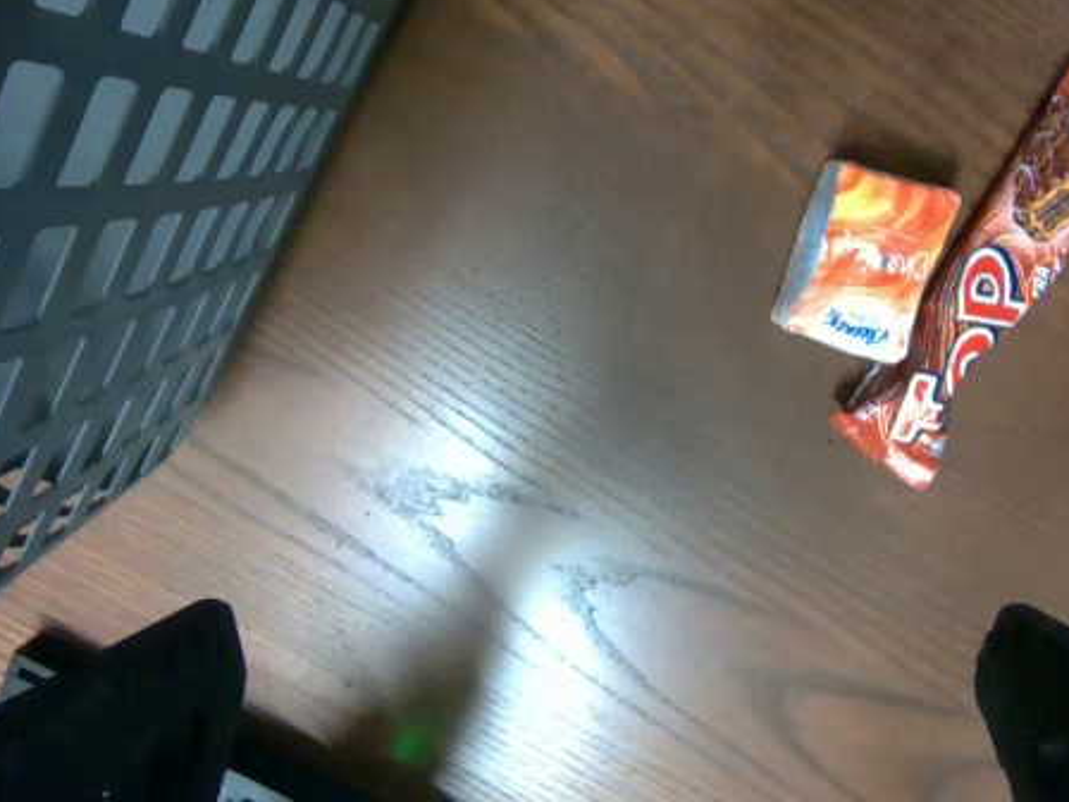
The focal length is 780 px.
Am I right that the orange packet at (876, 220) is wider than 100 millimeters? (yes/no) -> No.
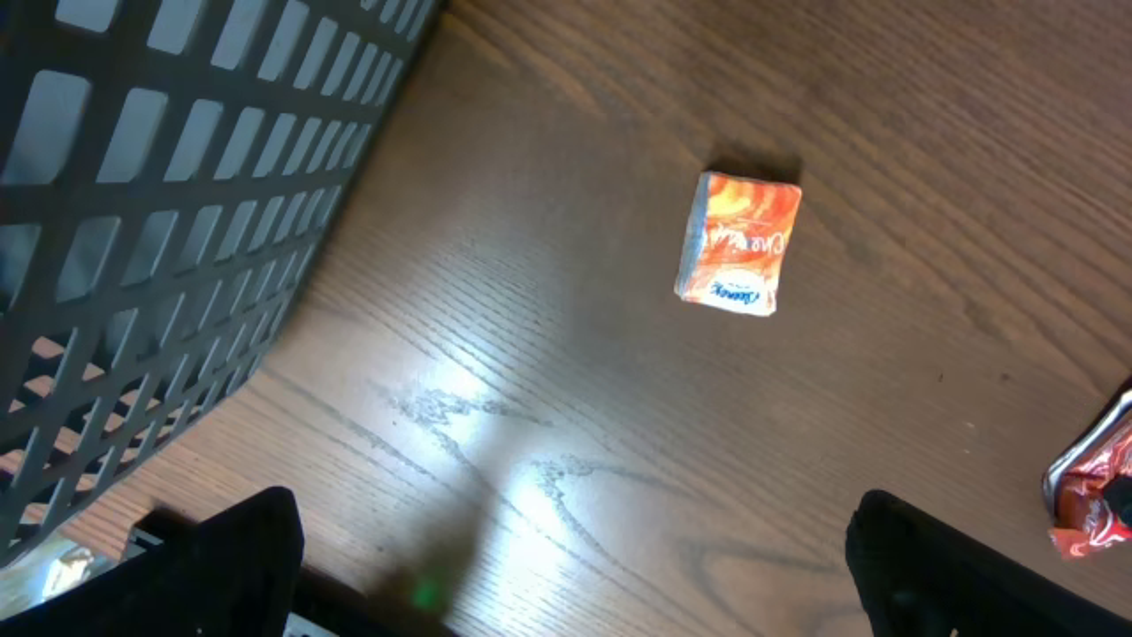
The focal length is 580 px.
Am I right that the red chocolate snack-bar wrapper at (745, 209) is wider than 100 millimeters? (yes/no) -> No.
